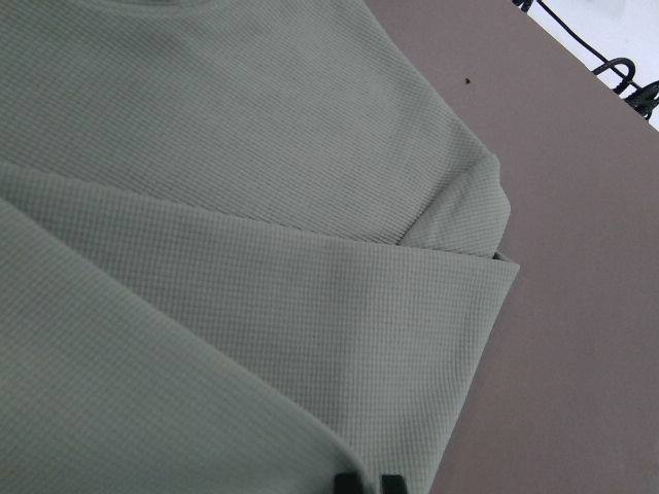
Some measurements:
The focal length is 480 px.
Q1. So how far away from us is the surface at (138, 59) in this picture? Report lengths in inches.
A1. About 7.5 inches.

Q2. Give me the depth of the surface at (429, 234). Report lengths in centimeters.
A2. About 23.5 centimeters.

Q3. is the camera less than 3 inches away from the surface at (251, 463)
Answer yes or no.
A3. No.

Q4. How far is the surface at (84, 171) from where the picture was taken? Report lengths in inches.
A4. About 6.8 inches.

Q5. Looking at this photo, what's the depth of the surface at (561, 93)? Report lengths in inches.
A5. About 12.1 inches.

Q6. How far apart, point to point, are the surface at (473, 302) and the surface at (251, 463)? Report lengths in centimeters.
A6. About 13.6 centimeters.

